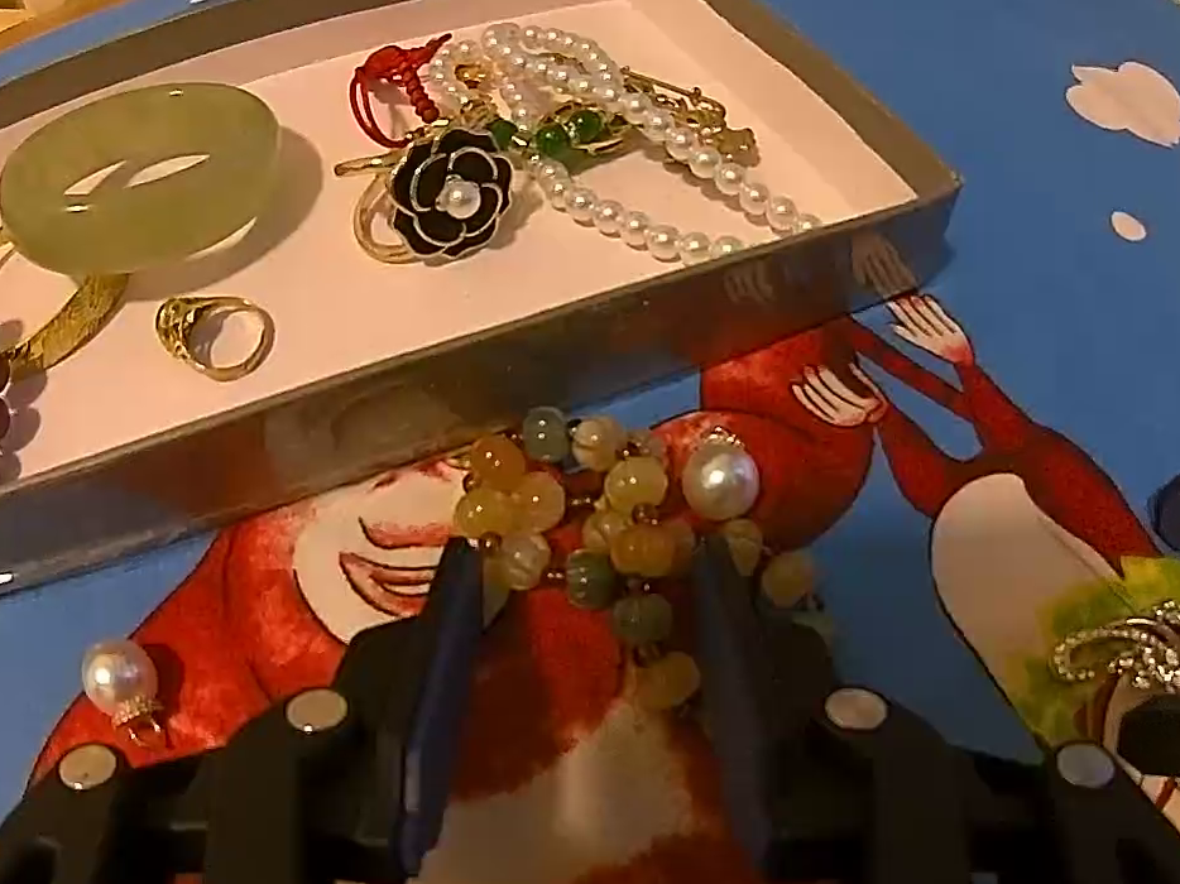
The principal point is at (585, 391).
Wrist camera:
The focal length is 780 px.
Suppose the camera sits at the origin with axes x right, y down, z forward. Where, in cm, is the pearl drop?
[2.3, 1.7, 13.1]

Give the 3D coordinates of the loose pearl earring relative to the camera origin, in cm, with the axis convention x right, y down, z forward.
[-7.6, 4.8, 10.3]

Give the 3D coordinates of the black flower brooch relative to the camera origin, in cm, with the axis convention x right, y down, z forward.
[-2.8, -3.8, 15.9]

